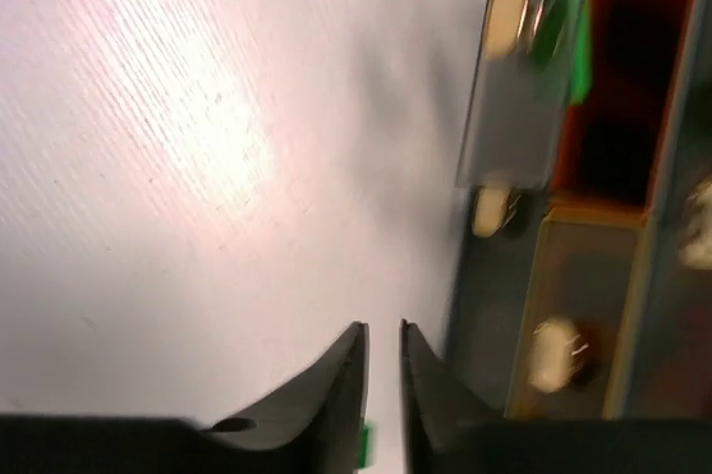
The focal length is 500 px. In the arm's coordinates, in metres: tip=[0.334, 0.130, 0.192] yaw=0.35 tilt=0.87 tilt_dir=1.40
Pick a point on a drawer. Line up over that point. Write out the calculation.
Drawer: at (587, 247)
Spot straight below the gripper: (245, 262)
Gap right in the image ≈ 0.163 m
Gap up in the image ≈ 0.013 m
Image right, in the arm's axes = (cos(yaw), sin(yaw)) = (cos(0.35), sin(0.35)) = (0.939, 0.343)
Image up, in the arm's axes = (-sin(yaw), cos(yaw)) = (-0.343, 0.939)
Move = gap right × image right + gap up × image up = 0.163 × (0.939, 0.343) + 0.013 × (-0.343, 0.939) = (0.149, 0.068) m
Target = tip + move = (0.334, 0.130) + (0.149, 0.068) = (0.483, 0.198) m
Length of the move = √(0.149² + 0.068²) = 0.164 m
Lined up before the move (within 0.02 m)? 0.164 ≥ 0.02, so no
